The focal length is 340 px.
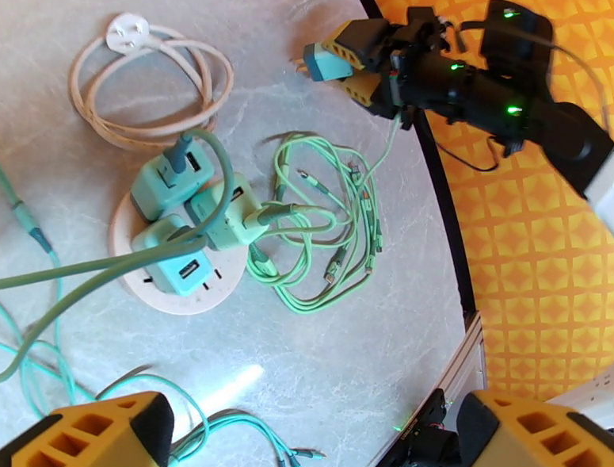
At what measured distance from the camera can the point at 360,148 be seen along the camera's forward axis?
0.389 m

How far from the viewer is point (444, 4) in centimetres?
42.6

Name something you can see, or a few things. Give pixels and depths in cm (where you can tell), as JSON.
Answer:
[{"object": "coiled white cord", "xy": [149, 93]}, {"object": "round white socket", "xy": [198, 301], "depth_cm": 21.1}]

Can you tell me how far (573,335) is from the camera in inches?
18.06

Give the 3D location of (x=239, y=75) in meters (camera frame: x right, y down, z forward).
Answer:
(-0.064, -0.149, 0.285)

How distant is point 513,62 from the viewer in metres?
0.197

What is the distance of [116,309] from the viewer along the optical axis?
197mm

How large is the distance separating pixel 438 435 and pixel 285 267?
32.6cm

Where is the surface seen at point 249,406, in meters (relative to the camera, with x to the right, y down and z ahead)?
(-0.050, 0.147, 0.254)

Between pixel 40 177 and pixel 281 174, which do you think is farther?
pixel 281 174

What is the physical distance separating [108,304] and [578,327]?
0.719 meters

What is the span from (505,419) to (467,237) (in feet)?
1.879

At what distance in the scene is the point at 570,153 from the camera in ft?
0.552

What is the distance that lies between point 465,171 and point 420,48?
0.341 m

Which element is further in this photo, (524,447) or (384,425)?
(384,425)

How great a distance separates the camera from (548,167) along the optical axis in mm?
424

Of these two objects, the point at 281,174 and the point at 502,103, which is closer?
the point at 502,103

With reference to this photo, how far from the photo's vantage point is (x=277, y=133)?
309mm
